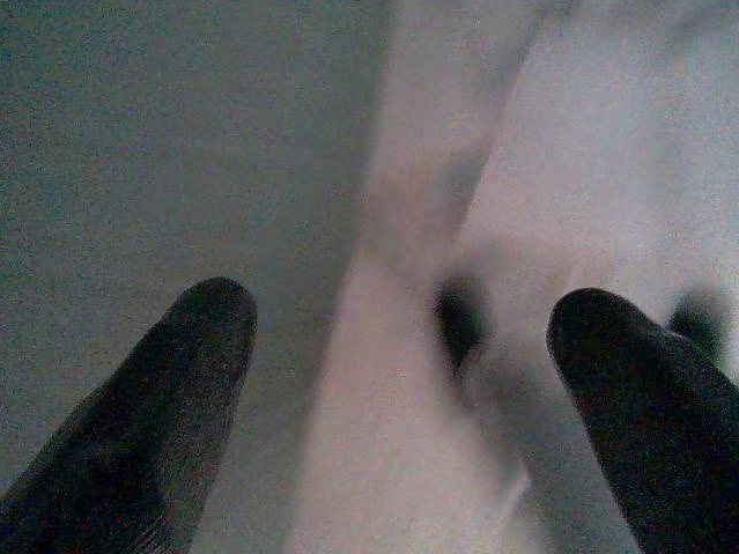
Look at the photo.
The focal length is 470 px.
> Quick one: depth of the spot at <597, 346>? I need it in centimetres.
roughly 8.6 centimetres
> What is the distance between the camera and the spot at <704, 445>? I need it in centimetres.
roughly 6.0 centimetres
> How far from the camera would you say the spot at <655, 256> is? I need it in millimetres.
roughly 646 millimetres
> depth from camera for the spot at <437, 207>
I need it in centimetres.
roughly 67.2 centimetres
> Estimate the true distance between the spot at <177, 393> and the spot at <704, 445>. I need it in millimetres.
roughly 70 millimetres
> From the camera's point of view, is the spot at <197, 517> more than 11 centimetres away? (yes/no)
no
